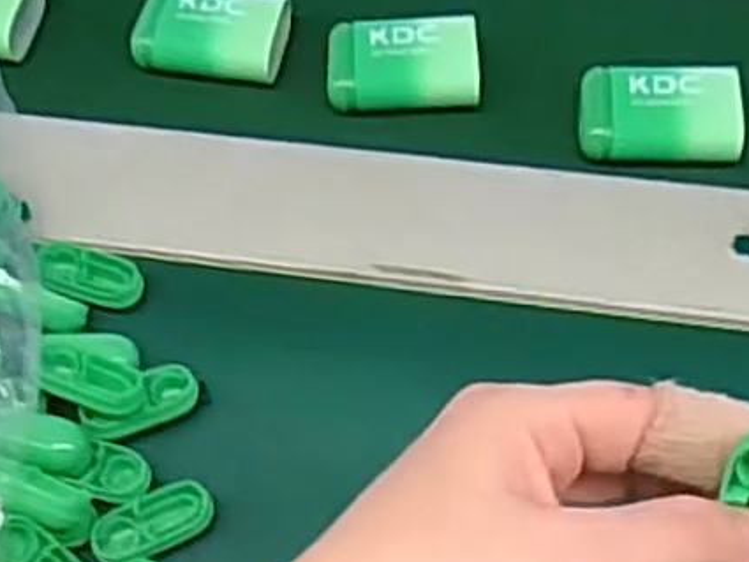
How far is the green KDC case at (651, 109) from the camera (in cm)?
38.8
